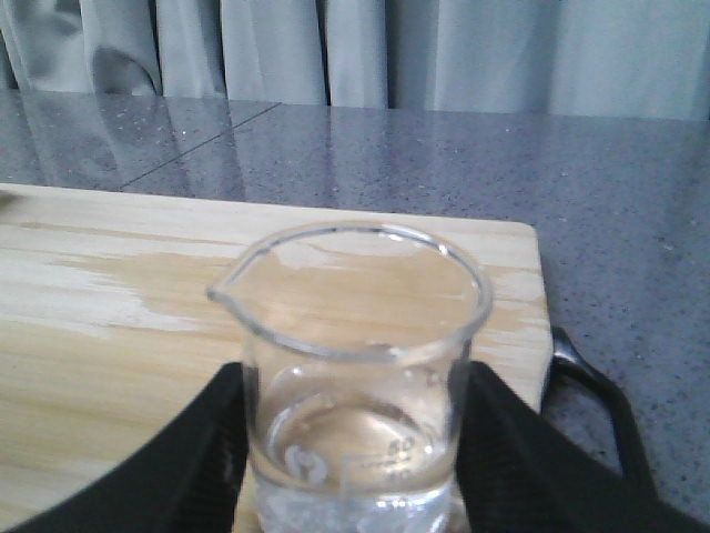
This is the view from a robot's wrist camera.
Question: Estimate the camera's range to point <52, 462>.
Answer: 5.4 inches

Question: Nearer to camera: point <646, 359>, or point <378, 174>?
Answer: point <646, 359>

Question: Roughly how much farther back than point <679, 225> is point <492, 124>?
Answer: 7.8 inches

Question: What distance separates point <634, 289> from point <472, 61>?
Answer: 13.7 inches

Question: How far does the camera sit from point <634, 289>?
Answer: 9.4 inches

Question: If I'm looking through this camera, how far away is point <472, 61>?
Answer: 20.6 inches

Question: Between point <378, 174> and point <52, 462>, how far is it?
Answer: 11.2 inches

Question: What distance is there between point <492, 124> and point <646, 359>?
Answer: 13.2 inches

